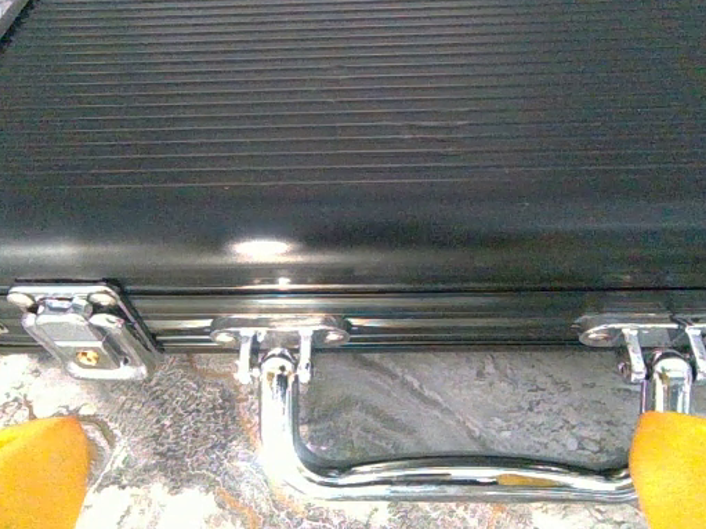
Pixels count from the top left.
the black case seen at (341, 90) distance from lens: 13.9 centimeters
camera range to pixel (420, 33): 15.3 centimeters
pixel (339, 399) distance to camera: 15.9 centimeters
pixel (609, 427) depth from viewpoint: 15.2 centimeters
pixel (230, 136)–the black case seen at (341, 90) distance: 3.2 centimeters
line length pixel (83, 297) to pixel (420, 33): 11.4 centimeters
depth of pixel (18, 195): 12.3 centimeters
